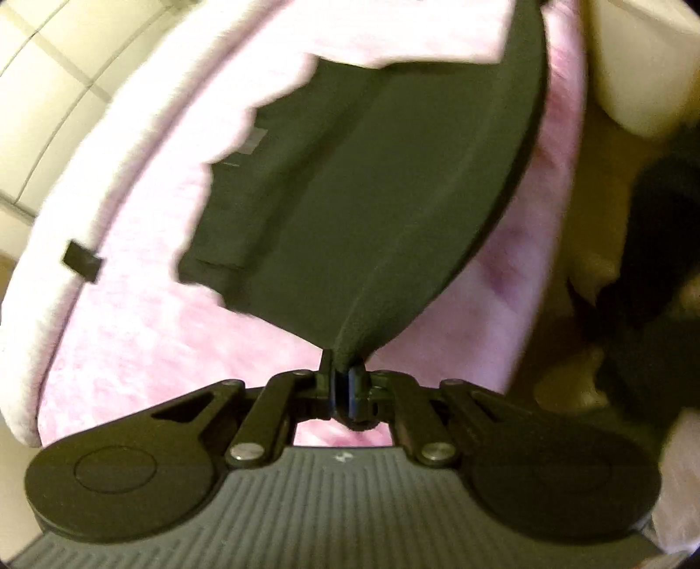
What's the camera depth reading for the small black tag seen at 81,260?
Answer: around 67.3 centimetres
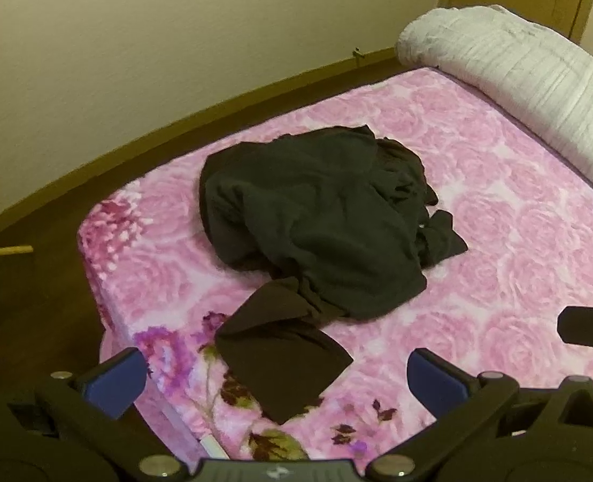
What's the camera depth reading for the crumpled black garment seen at 317,224?
Answer: around 48.4 centimetres
